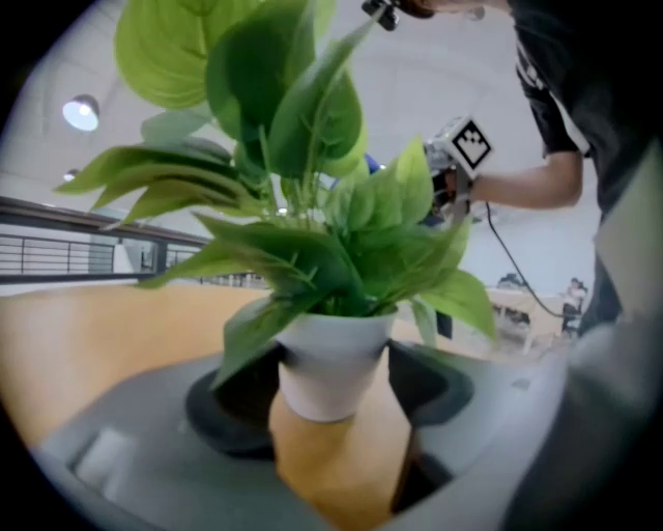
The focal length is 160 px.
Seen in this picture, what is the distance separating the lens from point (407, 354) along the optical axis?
64mm

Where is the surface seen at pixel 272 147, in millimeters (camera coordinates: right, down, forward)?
(-29, -57, 62)

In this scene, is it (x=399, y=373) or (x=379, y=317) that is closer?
(x=399, y=373)

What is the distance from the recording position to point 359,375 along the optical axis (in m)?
0.09

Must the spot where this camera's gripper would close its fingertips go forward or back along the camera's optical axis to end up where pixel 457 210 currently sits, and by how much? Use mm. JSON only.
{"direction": "forward", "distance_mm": 72}

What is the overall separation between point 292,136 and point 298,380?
148 mm

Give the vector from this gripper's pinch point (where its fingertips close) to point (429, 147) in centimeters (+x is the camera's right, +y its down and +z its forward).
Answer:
(12.9, -22.2, 5.9)

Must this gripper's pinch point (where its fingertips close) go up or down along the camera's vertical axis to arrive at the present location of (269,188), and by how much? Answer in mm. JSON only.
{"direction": "up", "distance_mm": 95}

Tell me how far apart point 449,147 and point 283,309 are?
9.12 inches

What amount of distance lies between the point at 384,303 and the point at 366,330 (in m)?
0.03

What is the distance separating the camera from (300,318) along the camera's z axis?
0.09 metres

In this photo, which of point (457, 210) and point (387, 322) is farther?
point (457, 210)

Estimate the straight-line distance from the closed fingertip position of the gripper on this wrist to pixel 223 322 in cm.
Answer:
29.8

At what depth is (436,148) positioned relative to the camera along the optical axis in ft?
0.51

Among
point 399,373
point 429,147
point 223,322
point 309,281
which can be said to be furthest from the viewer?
point 223,322

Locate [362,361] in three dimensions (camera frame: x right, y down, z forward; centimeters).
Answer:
(1.8, 6.0, 8.9)

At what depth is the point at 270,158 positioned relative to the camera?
0.07m

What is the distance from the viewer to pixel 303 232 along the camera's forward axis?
6.1 centimetres

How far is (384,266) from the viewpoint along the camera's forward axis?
0.372ft

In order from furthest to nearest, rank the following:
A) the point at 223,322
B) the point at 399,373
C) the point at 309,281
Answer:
the point at 223,322 > the point at 309,281 > the point at 399,373

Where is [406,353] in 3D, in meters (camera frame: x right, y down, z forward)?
(0.035, 0.042, 0.065)

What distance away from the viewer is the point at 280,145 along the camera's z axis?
0.06m

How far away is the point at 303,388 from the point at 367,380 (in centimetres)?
5.5

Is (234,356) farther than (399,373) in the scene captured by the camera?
No

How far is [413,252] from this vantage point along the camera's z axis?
0.10 meters

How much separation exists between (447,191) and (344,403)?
27.2cm

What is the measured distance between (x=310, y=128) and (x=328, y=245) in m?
0.06
